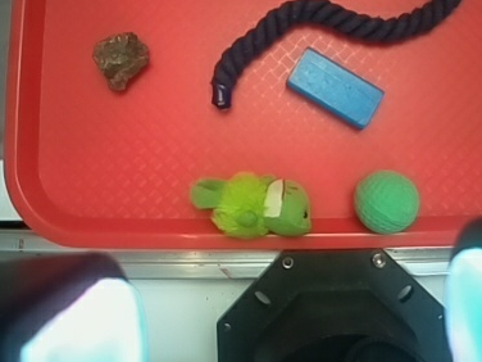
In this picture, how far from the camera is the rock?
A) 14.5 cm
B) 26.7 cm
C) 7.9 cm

B)

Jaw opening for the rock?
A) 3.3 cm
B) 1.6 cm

A)

